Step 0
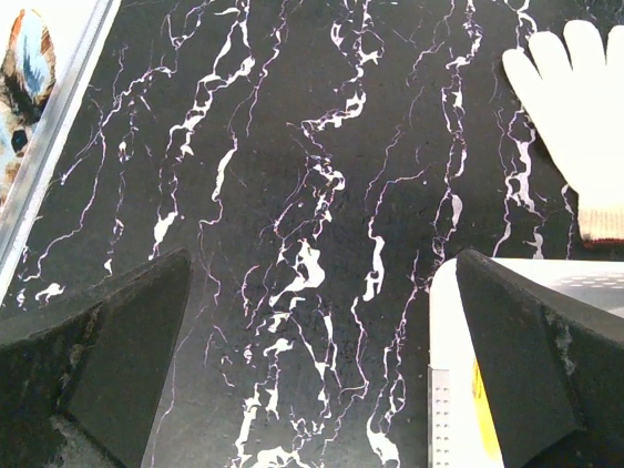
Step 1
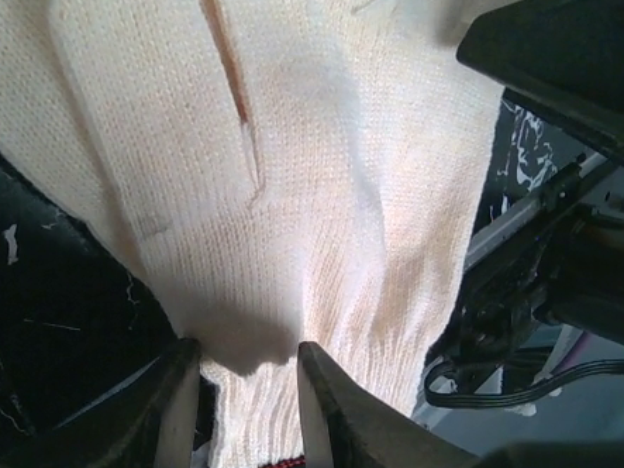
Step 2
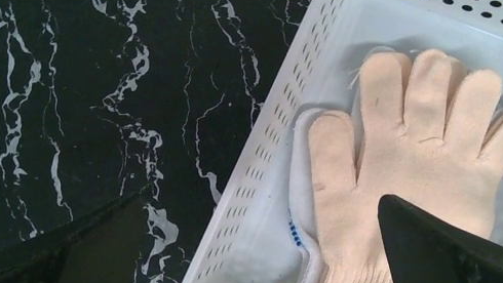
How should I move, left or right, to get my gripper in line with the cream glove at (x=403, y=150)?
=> Right
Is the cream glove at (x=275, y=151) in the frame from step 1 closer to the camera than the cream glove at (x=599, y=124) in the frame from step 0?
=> Yep
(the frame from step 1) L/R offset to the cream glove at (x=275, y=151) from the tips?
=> Right 0.6 cm
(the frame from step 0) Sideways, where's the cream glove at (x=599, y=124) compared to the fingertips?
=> Right 23.3 cm
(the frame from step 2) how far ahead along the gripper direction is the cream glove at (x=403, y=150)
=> 10.4 cm
